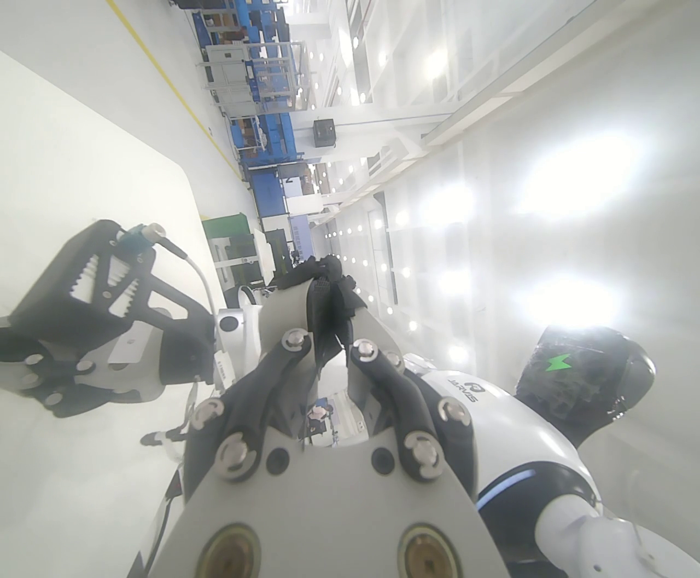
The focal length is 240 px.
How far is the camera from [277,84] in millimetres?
4571

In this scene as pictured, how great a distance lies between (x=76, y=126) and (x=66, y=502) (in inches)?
18.96

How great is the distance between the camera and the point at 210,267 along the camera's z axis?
0.778 metres

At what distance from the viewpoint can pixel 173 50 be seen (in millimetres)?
2793

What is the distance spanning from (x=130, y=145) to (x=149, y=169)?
56 millimetres

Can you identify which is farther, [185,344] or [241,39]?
[241,39]

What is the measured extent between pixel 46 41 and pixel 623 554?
2431 mm

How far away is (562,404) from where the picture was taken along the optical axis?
474 mm

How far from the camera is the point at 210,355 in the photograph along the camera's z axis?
0.656ft

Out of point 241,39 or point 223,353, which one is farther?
point 241,39

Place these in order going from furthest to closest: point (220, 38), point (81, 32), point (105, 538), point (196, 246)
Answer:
point (220, 38), point (81, 32), point (196, 246), point (105, 538)

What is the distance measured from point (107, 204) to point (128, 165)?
131mm

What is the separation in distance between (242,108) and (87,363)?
18.829 ft

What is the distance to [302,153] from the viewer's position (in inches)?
206.11

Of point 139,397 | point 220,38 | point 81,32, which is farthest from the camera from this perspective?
point 220,38

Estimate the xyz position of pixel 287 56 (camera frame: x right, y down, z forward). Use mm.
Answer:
(-919, -4293, 4557)

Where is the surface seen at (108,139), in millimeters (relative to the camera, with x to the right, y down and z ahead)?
(-397, -255, 424)

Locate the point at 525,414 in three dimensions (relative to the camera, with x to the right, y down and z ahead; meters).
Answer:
(0.338, 0.227, 0.436)

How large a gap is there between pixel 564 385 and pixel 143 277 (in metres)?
0.689

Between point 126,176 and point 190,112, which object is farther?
point 190,112

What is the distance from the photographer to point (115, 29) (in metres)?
1.764

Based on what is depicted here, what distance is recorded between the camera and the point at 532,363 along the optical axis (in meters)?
0.560

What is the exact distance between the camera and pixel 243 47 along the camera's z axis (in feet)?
13.484
